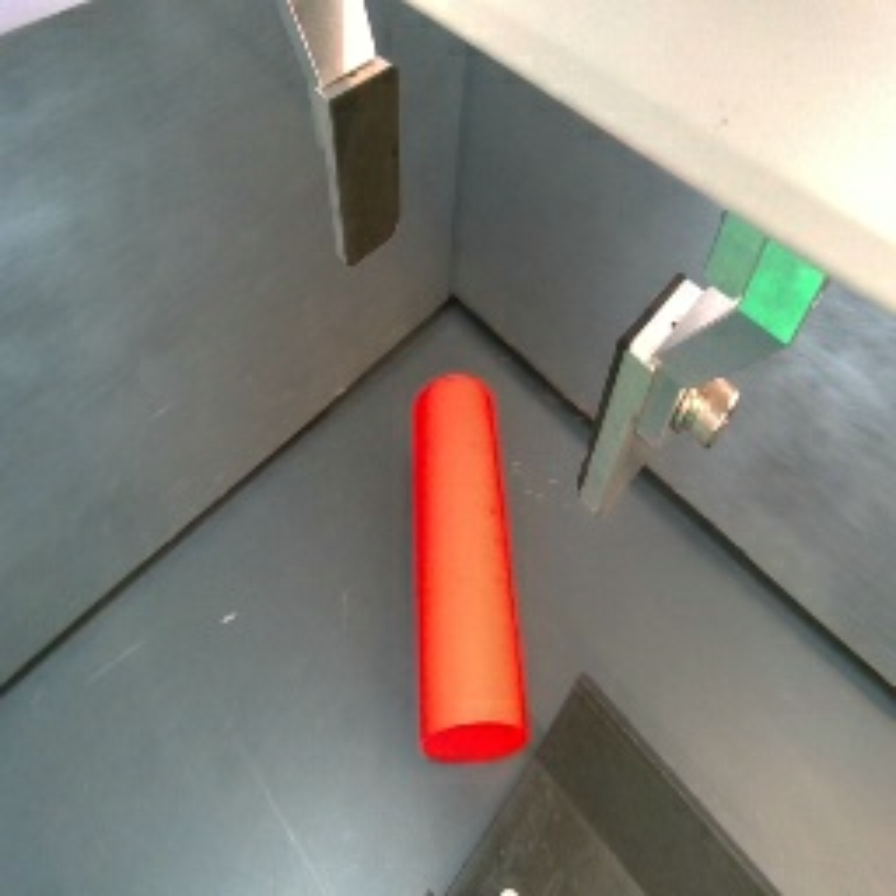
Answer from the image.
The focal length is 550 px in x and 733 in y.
<question>need width of the red cylinder
1) 4.5 cm
2) 3.1 cm</question>
<answer>1) 4.5 cm</answer>
<question>Estimate the camera's range to the red cylinder.
1) 24.3 cm
2) 13.6 cm</question>
<answer>1) 24.3 cm</answer>
